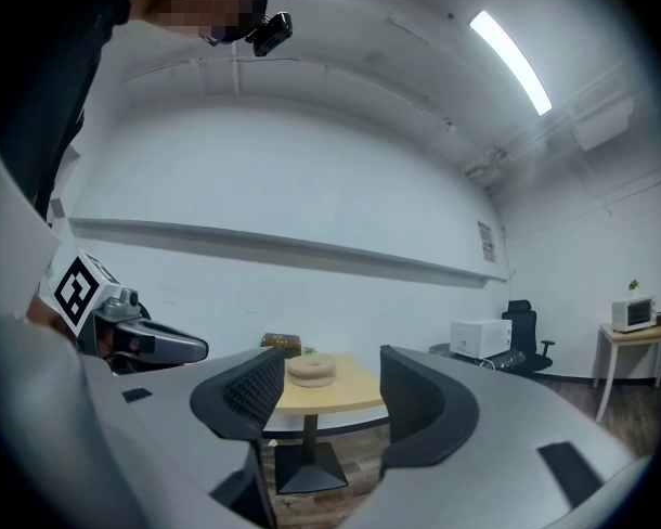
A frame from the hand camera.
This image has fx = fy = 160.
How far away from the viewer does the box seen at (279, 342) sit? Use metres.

0.873 metres

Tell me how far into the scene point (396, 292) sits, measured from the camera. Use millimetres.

1355 millimetres

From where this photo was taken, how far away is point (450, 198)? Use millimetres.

1697 millimetres

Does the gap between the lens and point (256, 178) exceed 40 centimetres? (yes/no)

yes

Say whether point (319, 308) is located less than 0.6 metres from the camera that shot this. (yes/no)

no

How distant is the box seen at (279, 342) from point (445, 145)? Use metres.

2.986 metres

